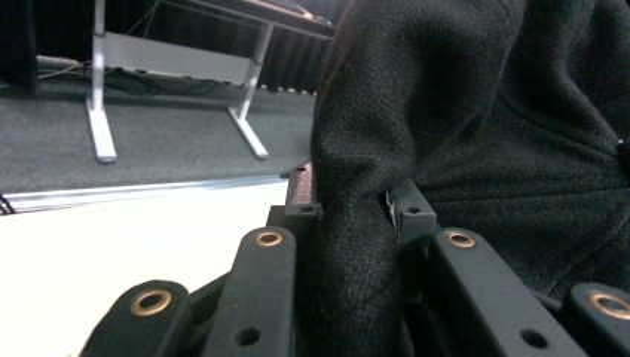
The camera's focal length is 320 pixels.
I'd like to know the distance between the spot at column 103, row 183 and the dark woven fabric located at column 357, row 223.
(1) 64 centimetres (2) 139 centimetres
2
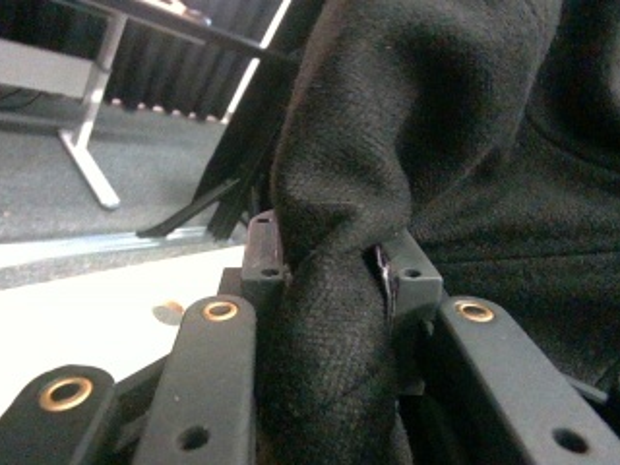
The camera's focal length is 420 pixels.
I'd like to know the distance between the spot at column 601, row 444 and the spot at column 225, row 196.
(1) 163 centimetres (2) 111 centimetres (3) 51 centimetres (4) 75 centimetres
1
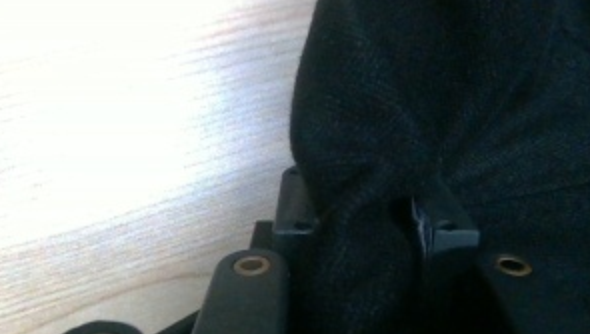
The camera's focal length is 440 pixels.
I'd like to know the distance between the spot at column 347, row 237 and the black cap located at column 533, row 95.
(1) 9 centimetres (2) 13 centimetres (3) 7 centimetres
1
